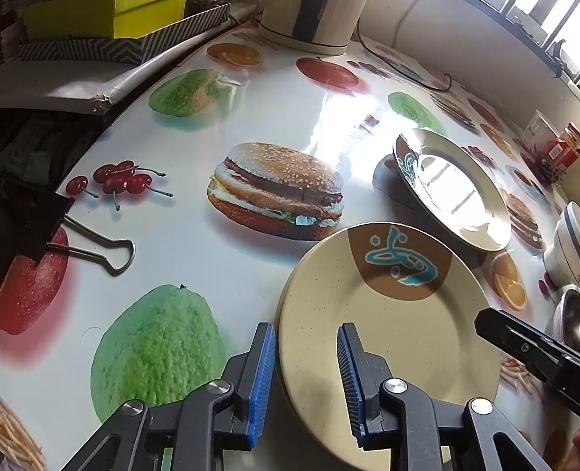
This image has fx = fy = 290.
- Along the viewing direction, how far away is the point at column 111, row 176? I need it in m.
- 0.175 m
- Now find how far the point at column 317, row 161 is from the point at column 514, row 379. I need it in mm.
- 245 mm
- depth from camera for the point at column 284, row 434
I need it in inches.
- 4.7 in
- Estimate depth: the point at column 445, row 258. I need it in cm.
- 16.6 cm
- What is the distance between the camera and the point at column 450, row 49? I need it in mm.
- 479 mm
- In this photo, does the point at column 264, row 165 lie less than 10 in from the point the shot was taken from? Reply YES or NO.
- YES
